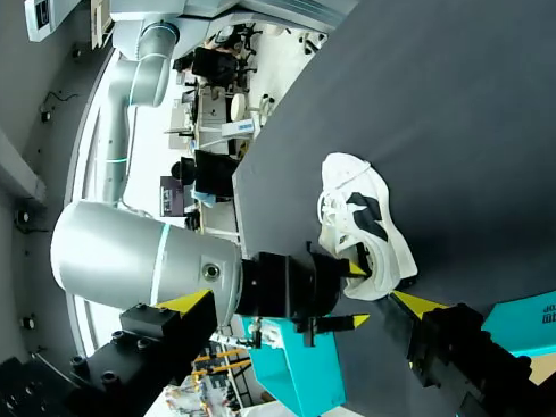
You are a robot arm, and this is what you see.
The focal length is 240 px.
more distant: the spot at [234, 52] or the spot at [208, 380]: the spot at [234, 52]
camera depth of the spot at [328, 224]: 39 centimeters
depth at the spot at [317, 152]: 58 centimeters
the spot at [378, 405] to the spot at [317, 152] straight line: 65 centimeters
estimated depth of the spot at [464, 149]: 25 centimeters
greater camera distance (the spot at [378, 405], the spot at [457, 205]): the spot at [378, 405]
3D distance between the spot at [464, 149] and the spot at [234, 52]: 422 centimeters
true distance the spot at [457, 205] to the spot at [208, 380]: 349 centimeters
